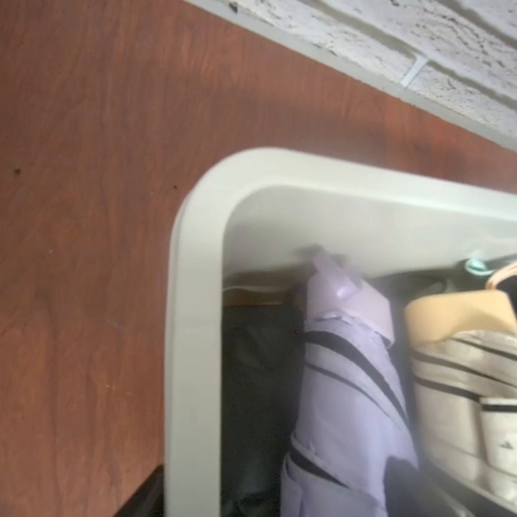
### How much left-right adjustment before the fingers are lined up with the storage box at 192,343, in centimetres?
Roughly 2.4 centimeters to the left.

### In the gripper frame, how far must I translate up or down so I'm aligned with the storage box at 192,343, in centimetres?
Moving 4.1 centimeters up aligns it.

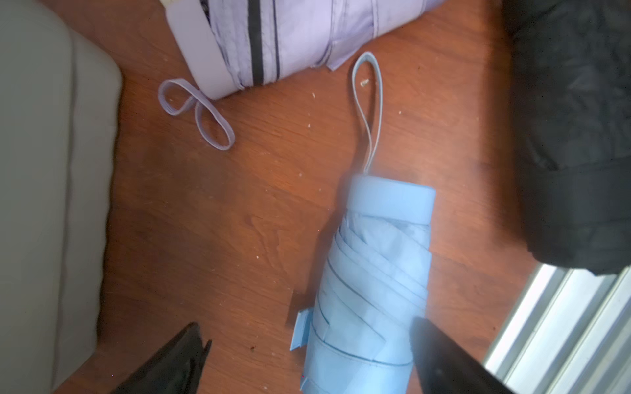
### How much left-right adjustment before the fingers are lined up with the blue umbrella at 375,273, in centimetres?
Roughly 3.8 centimeters to the right.

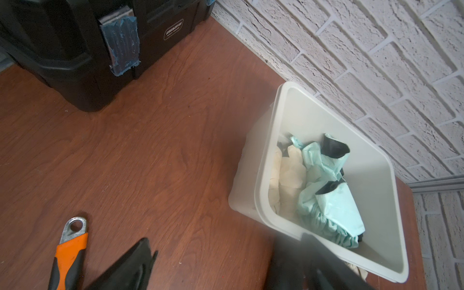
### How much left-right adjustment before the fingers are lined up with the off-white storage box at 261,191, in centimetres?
Roughly 3.6 centimeters to the right.

